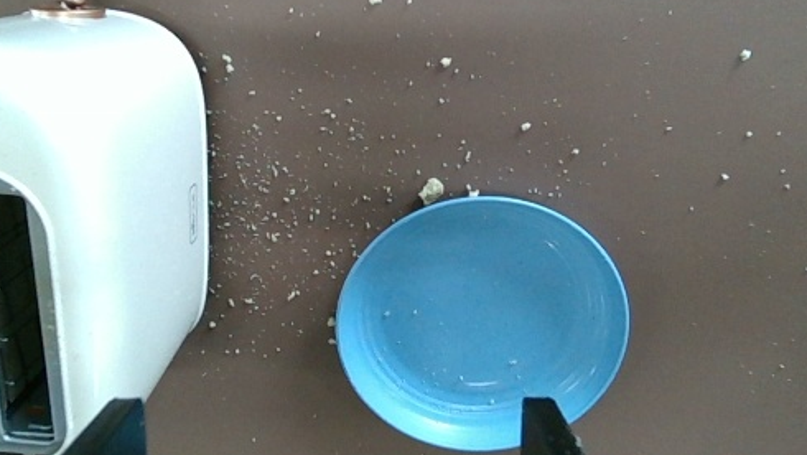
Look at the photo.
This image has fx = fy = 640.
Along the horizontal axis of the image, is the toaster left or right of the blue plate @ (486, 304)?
left
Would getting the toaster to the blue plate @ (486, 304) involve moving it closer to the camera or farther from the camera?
farther
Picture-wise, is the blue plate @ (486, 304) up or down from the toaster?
down
